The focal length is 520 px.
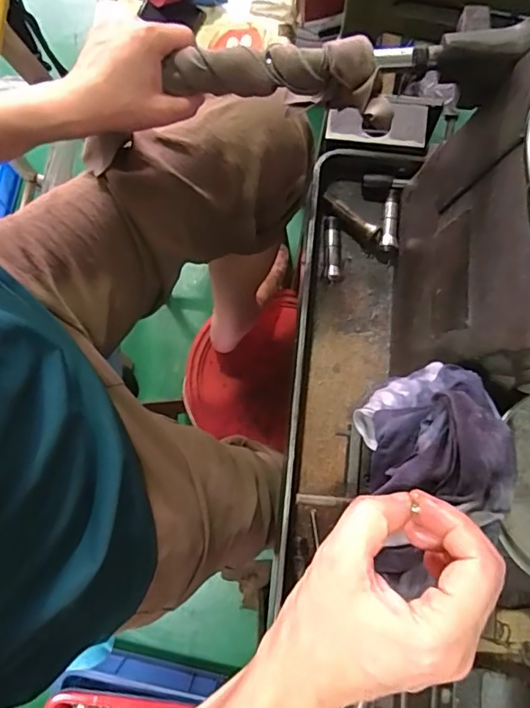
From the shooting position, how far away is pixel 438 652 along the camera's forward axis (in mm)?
194

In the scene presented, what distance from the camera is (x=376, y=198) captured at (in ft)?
2.027

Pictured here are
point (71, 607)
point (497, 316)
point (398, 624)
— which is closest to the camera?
point (398, 624)

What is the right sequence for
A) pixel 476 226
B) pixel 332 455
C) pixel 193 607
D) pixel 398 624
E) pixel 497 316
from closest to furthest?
1. pixel 398 624
2. pixel 497 316
3. pixel 476 226
4. pixel 332 455
5. pixel 193 607

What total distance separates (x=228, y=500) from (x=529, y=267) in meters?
0.353

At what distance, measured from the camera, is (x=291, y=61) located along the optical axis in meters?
0.388

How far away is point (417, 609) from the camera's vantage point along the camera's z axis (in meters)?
0.205

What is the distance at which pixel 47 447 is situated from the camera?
32.7 centimetres

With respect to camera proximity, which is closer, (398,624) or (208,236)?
(398,624)

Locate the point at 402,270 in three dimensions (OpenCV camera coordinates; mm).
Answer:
(154, -94, 587)

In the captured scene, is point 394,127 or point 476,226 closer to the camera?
point 476,226

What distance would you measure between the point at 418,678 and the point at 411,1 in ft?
2.744

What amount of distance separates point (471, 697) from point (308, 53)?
0.489 metres

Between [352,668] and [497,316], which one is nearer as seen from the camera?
[352,668]

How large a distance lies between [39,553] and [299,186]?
1.368ft

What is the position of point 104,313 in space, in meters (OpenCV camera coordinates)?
(-0.143, -0.036, 0.465)

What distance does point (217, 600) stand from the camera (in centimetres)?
119.0

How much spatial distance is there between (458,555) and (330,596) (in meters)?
0.055

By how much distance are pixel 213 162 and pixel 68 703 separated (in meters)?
1.014

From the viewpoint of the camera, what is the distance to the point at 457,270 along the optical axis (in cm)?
43.9

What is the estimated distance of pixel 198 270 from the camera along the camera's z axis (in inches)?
51.74

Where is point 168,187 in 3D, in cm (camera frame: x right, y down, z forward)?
(-8.6, -14.8, 46.5)

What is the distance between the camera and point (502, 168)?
0.382 meters
